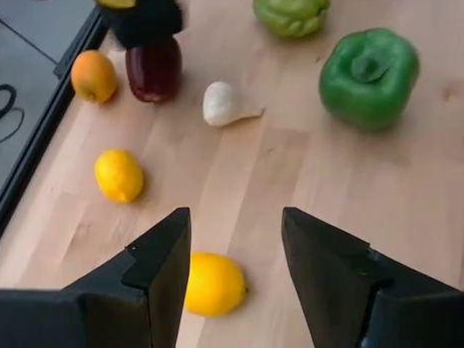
Is the garlic bulb further than 0.9 inches from the axis the gripper points along?
Answer:
No
Should the gripper move to the right or to the left in order to line up with the lemon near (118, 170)?
Answer:
Left
The lemon doesn't move. Which direction in the frame, up or down, does the garlic bulb have to travel to reach it?
Answer:
Down
